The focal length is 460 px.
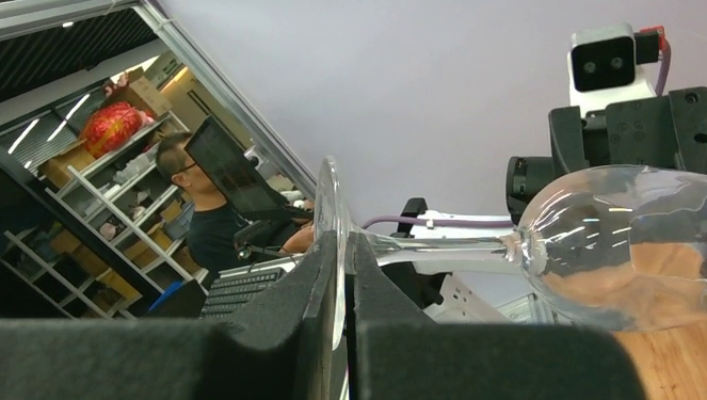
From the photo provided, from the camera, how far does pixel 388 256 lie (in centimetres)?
51.6

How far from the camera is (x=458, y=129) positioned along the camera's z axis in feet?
2.614

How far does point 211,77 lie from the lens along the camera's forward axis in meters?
0.809

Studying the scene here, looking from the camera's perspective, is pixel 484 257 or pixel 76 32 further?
pixel 76 32

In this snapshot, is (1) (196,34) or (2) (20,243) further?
(2) (20,243)

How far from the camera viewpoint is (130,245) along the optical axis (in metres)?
4.222

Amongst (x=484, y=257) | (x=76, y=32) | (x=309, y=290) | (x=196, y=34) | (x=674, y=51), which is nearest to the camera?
(x=309, y=290)

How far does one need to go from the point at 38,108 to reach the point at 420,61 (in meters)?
4.457

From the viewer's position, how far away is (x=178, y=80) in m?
4.422

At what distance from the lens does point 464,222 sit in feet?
1.667

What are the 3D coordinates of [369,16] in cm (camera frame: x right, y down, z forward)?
(2.6, -29.6, 72.7)

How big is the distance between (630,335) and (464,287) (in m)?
0.348

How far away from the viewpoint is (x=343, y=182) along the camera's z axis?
0.901m

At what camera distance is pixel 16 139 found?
3.982 m

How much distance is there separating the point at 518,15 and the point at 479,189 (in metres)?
0.311

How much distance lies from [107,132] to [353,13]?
13.322ft

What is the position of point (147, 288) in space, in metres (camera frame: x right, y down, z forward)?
(-1.897, 0.814, 4.285)

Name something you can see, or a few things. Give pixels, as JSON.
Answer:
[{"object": "wine glass", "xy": [660, 248]}]
